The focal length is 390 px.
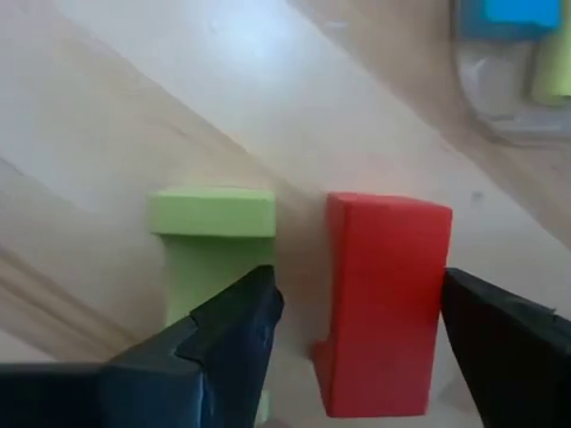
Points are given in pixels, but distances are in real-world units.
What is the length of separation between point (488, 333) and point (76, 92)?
124 mm

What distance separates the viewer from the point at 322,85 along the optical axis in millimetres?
121

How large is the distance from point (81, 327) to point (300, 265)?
7.0 centimetres

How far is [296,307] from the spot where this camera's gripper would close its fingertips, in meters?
0.031

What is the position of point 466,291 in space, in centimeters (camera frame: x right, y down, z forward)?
(4.2, 1.8, 8.6)

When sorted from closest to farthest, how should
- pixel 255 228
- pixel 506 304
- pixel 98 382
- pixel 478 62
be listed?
pixel 98 382
pixel 506 304
pixel 255 228
pixel 478 62

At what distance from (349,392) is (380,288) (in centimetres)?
2.9

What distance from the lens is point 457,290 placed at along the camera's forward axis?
0.091 meters

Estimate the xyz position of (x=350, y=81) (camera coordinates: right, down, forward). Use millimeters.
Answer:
(21, -42, 121)

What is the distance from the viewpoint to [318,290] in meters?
0.129

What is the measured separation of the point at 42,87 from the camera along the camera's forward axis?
116 mm

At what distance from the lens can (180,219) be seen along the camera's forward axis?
0.325 ft

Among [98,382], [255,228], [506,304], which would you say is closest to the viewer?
[98,382]

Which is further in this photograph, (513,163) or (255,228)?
(513,163)

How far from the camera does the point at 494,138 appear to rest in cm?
12.6

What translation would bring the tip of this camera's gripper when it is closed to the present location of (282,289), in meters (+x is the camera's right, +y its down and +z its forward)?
(-0.022, 0.006, 0.021)

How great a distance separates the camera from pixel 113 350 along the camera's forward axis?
0.417ft

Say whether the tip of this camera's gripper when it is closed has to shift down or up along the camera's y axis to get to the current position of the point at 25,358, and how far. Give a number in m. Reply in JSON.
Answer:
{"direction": "down", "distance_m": 0.025}

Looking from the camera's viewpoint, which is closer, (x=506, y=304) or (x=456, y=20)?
(x=506, y=304)

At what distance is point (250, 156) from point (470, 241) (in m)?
0.081

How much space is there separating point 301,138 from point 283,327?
63mm

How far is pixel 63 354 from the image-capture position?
0.126m

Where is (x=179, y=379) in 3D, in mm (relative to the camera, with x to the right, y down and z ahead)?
(-14, 22, 53)

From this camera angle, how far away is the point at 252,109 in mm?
120

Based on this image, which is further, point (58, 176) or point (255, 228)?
point (58, 176)

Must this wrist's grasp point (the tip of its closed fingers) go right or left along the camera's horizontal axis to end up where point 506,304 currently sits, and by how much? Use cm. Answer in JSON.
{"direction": "right", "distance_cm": 2.4}

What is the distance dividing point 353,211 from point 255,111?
4.7 cm
